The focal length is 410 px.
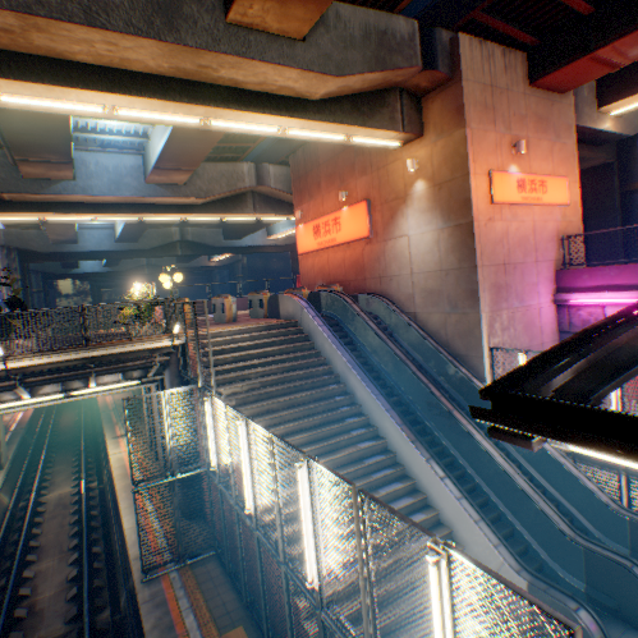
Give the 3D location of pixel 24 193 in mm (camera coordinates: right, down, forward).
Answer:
(-13924, -5956, 18816)

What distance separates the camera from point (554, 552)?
32.0 ft

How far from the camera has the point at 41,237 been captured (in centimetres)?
3728

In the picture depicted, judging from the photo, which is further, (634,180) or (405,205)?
(634,180)

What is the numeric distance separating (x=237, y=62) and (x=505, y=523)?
1337 cm

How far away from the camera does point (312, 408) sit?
11.8 meters

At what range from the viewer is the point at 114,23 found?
27.0 ft

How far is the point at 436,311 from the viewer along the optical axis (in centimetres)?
1516

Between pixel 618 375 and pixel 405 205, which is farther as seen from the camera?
pixel 405 205

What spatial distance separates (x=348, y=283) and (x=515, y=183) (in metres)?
8.30

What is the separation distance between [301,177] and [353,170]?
16.3ft

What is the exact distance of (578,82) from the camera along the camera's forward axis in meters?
14.8

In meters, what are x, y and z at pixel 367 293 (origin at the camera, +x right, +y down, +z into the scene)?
(2.15, -1.18, 18.26)

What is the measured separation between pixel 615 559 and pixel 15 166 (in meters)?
25.6

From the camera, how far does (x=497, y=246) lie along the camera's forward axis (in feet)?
45.8

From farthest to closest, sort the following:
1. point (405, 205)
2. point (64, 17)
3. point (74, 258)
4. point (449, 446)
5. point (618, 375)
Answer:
point (74, 258)
point (405, 205)
point (449, 446)
point (64, 17)
point (618, 375)

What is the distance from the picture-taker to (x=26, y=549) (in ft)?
49.6

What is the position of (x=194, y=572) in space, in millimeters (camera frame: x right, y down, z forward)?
(-3369, 6830, 11266)

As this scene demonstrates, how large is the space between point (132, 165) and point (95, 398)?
2487cm

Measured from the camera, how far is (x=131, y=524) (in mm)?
13927

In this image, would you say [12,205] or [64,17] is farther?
[12,205]

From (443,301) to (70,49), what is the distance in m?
12.8

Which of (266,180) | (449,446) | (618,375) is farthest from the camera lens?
(266,180)
